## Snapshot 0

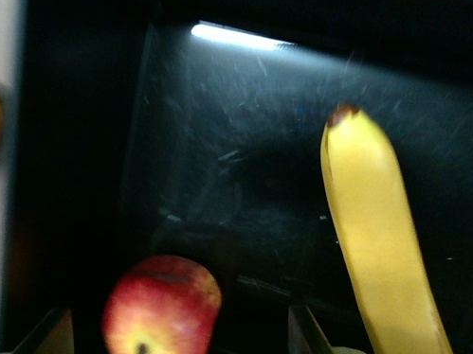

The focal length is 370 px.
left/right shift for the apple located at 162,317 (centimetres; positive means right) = -1.4
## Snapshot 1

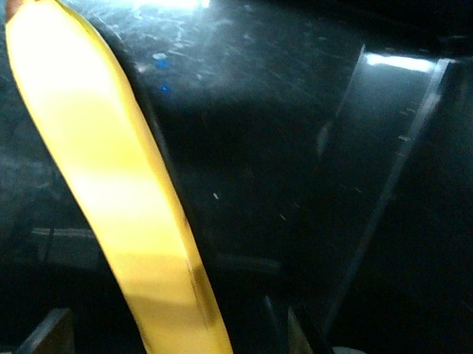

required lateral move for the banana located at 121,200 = left
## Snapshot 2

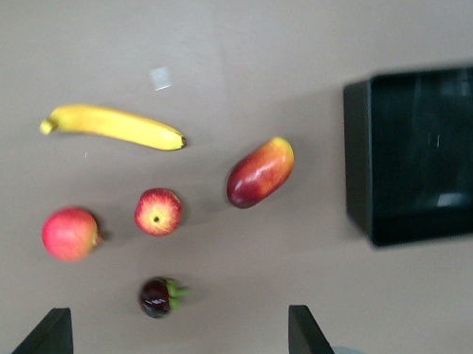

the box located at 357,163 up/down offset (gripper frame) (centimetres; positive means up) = +4.9
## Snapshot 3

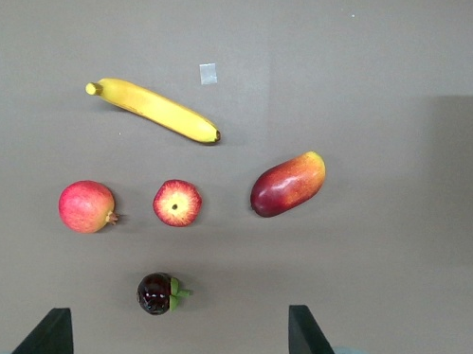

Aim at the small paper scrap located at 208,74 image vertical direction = up
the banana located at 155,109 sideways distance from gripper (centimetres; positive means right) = -6.1
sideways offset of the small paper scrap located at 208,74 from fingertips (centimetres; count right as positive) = +1.3
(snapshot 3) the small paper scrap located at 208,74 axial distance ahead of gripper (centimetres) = 40.5
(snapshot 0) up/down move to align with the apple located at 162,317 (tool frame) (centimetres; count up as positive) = -2.0
